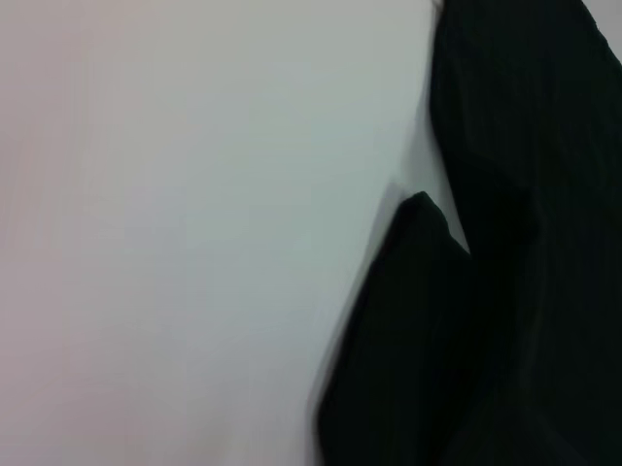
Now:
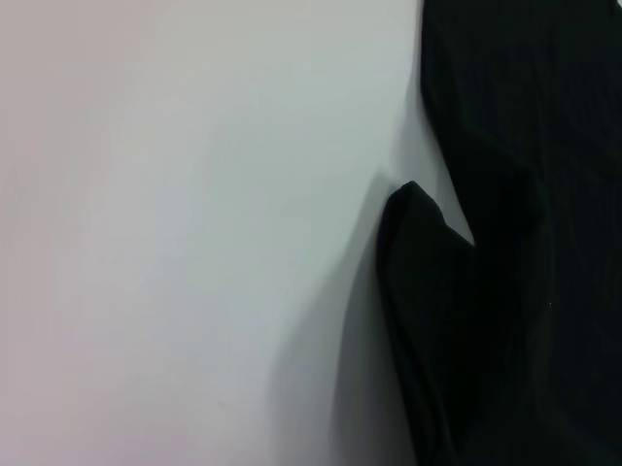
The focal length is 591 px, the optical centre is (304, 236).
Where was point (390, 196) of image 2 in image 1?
[402, 202]
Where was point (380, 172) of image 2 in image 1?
[393, 181]
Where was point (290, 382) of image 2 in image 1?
[304, 365]
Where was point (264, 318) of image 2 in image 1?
[285, 303]
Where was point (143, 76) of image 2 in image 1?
[190, 67]
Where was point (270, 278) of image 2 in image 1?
[291, 266]
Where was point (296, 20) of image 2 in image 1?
[325, 31]
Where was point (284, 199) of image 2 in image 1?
[307, 195]
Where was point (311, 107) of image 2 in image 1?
[334, 112]
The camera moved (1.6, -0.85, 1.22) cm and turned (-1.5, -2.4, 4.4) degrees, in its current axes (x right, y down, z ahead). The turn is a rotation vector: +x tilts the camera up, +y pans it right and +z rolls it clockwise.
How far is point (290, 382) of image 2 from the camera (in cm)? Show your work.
In image 1: (304, 365)
Lens distortion: small
With the camera's turn undone = (304, 365) rotated by (1.5, 2.4, -4.4) degrees = (338, 348)
Shift in x = 338 − 290 = 48 px
Pixels from centre = 338 − 304 = 34 px
Depth = (focal length × move right − pixels from centre × move ahead) ÷ shift = (591 × 1.6 − 34 × 1.22) ÷ 48 = (945.6 − 41.48) ÷ 48 = 904.12 ÷ 48 = 18.8 cm
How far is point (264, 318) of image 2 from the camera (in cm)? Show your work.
In image 1: (285, 303)
Lens distortion: small
With the camera's turn undone = (285, 303) rotated by (1.5, 2.4, -4.4) degrees = (314, 288)
Shift in x = 314 − 264 = 50 px
Pixels from centre = 314 − 304 = 10 px
Depth = (focal length × move right − pixels from centre × move ahead) ÷ shift = (591 × 1.6 − 10 × 1.22) ÷ 50 = (945.6 − 12.2) ÷ 50 = 933.4 ÷ 50 = 18.7 cm
